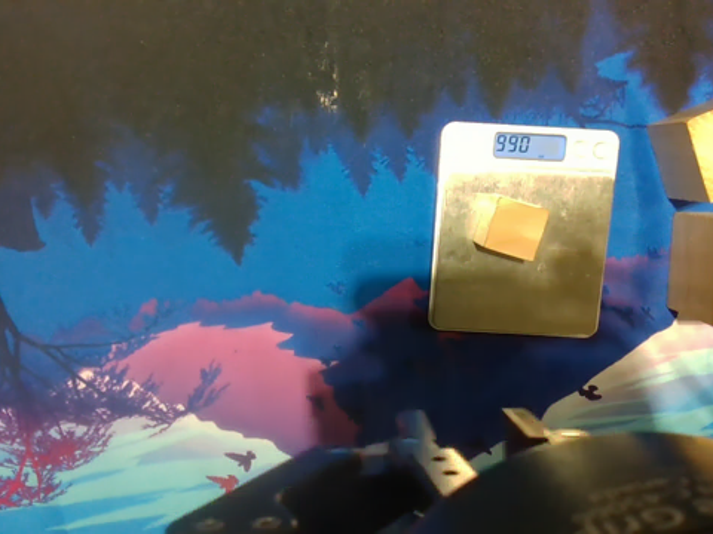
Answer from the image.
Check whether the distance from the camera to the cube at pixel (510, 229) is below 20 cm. no
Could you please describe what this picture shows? A small wooden block rests on a silver digital scale, with more blocks at the right edge and a robot gripper at the bottom, all over a colourful surface printed with trees, mountains and birds.
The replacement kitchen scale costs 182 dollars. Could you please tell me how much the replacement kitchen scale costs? 182 dollars
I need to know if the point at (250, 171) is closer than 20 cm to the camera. no
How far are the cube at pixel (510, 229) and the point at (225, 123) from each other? ~18.0 cm
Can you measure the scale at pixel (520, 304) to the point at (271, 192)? ~16.9 cm
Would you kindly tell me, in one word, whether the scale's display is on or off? On
